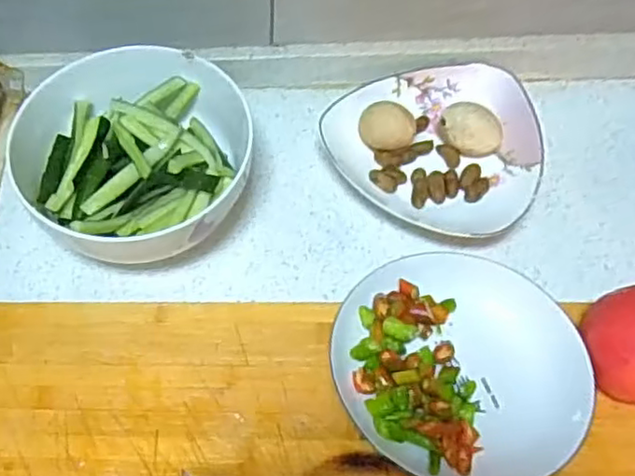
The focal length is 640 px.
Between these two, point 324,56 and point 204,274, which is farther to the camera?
point 324,56

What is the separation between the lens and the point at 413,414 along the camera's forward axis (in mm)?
471

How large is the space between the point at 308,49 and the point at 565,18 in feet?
0.75

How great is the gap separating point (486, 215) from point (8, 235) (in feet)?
1.42

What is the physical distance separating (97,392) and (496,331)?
12.08 inches

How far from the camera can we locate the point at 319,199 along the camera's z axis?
1.976 feet

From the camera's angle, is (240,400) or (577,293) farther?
(577,293)

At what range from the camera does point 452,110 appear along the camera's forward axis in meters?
0.62

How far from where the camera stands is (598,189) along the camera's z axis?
639 millimetres

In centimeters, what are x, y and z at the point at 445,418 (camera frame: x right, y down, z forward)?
(8.5, 12.6, 46.6)

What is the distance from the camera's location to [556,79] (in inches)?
26.99

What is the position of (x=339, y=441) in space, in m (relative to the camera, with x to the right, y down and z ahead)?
(0.013, 0.148, 0.474)

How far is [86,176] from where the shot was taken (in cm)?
53.0

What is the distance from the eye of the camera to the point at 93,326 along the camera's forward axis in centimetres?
50.4

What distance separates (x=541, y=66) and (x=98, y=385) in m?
0.51

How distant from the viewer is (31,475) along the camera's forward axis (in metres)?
0.44

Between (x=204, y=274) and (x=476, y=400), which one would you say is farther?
(x=204, y=274)

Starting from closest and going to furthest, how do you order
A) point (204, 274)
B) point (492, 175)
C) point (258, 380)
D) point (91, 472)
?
point (91, 472) → point (258, 380) → point (204, 274) → point (492, 175)

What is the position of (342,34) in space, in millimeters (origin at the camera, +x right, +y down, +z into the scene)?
(20, -205, 668)

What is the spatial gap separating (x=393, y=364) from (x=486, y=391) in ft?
0.24

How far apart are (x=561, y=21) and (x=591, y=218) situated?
0.602 feet

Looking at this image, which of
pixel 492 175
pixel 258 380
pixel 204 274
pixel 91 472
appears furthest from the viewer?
pixel 492 175

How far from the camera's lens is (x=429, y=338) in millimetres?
514
